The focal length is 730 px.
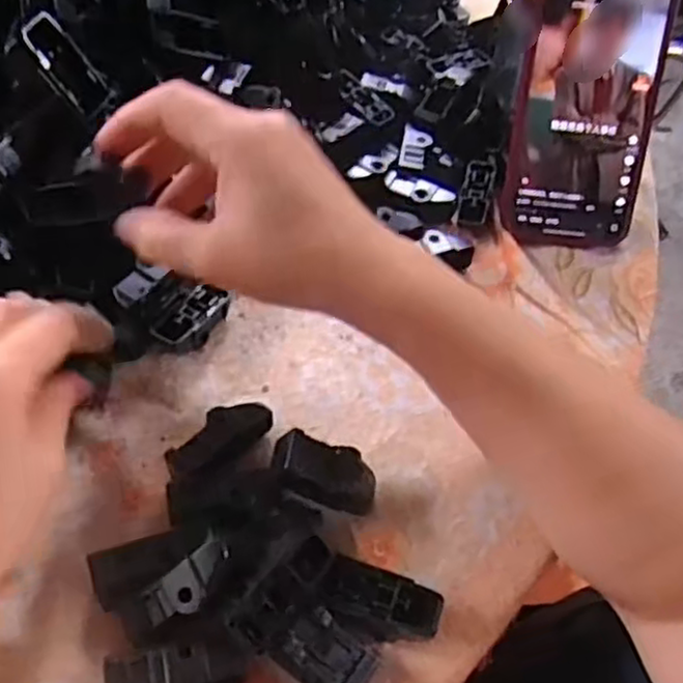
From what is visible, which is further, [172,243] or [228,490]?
[228,490]

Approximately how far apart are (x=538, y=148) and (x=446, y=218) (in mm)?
63

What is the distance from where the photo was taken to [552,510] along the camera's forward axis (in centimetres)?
30.3

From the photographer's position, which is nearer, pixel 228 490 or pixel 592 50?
pixel 228 490

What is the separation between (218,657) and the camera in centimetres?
26.6

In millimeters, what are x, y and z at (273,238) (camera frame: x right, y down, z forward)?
(-25, -38, 269)

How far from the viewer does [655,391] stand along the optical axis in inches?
47.77

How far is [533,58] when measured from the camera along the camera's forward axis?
15.57 inches

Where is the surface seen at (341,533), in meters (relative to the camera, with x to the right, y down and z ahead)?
(0.000, 0.084, 0.318)

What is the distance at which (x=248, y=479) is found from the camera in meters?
0.31

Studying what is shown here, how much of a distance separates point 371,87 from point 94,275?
8.18 inches

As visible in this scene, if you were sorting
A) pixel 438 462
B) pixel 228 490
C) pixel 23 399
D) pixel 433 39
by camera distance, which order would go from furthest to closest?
pixel 433 39 > pixel 438 462 > pixel 228 490 > pixel 23 399

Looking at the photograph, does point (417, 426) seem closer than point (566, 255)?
Yes

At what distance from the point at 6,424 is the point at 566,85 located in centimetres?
32.4

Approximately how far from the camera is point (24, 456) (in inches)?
10.33

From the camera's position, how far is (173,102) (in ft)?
0.92

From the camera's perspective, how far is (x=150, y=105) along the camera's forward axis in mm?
284

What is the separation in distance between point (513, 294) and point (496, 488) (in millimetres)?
121

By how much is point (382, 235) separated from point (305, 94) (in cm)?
18.4

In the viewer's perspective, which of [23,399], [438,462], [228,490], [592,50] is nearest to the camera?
[23,399]

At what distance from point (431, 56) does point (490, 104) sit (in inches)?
2.11

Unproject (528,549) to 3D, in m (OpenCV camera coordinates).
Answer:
(0.082, 0.092, 0.319)

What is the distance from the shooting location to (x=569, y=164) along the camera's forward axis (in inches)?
16.10
